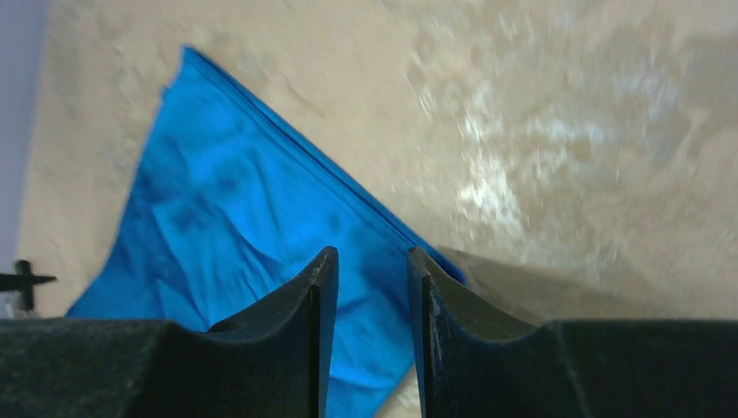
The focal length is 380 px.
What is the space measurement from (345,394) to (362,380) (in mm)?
13

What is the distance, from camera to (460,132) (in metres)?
0.146

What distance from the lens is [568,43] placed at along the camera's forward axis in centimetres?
12.5

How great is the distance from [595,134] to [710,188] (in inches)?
1.33

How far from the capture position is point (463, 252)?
14.6 cm

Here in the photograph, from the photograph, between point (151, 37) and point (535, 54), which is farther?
point (151, 37)

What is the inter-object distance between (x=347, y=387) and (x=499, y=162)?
0.399 ft

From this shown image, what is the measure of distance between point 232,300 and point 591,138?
0.664 feet

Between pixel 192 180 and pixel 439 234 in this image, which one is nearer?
pixel 439 234

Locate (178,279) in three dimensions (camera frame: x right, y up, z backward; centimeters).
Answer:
(-13.6, -4.4, -25.9)

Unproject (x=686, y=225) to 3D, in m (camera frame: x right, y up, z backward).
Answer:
(0.090, -0.003, -0.108)

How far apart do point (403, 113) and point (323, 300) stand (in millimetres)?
93

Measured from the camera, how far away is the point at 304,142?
0.631ft

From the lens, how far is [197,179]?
24.4cm

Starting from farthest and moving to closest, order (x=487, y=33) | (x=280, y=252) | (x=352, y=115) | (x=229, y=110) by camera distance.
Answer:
(x=229, y=110)
(x=280, y=252)
(x=352, y=115)
(x=487, y=33)

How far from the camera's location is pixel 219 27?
233 millimetres

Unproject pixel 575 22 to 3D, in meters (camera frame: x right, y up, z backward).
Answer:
(0.066, 0.064, -0.124)

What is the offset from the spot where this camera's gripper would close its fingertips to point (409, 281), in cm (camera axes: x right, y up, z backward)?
(1.3, -0.8, 1.4)

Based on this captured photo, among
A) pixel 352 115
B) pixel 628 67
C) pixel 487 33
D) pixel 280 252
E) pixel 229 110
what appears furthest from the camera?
pixel 229 110

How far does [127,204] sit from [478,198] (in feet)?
0.934

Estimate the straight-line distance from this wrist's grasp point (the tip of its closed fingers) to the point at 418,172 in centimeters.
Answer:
3.9

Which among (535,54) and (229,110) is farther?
(229,110)

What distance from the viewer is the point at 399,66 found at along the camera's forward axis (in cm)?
16.2

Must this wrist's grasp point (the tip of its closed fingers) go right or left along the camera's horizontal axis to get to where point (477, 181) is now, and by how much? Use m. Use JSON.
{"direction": "right", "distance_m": 0.040}

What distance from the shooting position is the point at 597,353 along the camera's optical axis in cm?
3.2

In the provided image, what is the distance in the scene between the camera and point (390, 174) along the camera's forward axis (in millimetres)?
164

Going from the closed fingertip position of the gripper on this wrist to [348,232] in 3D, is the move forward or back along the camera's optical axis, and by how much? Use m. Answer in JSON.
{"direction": "forward", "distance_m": 0.027}
